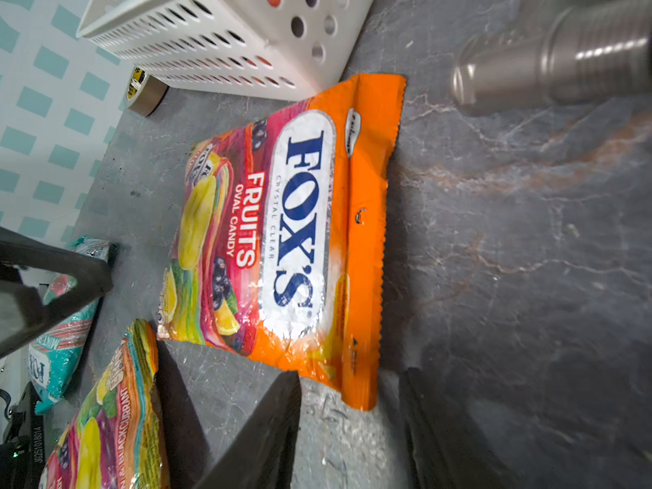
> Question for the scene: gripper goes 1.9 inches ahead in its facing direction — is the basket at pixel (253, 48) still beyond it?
Yep.
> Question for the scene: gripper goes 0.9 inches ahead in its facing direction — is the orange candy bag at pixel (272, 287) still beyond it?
Yep.
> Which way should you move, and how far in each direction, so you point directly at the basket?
Lining up the fingers on the basket means moving them 1.9 inches left and 4.1 inches up.
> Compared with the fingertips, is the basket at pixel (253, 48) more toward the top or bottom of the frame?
The basket at pixel (253, 48) is nearer the top of the frame than the fingertips.
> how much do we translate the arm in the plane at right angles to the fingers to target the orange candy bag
Depth aside, aligning with the orange candy bag needs a move of 1.4 inches left and 0.5 inches up.
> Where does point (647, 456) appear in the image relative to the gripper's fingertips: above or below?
Point (647, 456) appears below the gripper's fingertips in the image.
